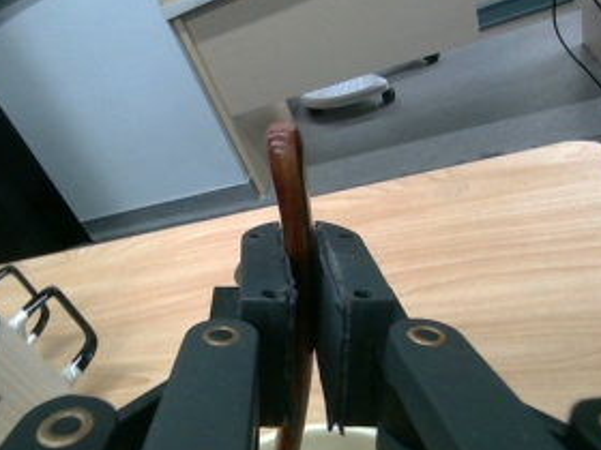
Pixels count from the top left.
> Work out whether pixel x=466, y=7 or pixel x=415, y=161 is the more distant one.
pixel x=415, y=161
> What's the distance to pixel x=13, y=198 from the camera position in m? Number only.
1.47
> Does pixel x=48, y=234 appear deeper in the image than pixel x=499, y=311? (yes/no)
Yes
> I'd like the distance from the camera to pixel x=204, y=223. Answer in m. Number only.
0.46
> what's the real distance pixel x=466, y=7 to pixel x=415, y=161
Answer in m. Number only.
0.45
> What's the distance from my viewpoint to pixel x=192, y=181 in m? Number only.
1.70
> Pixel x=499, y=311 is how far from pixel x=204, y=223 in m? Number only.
0.28
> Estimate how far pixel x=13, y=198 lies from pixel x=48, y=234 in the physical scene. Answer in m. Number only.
0.17
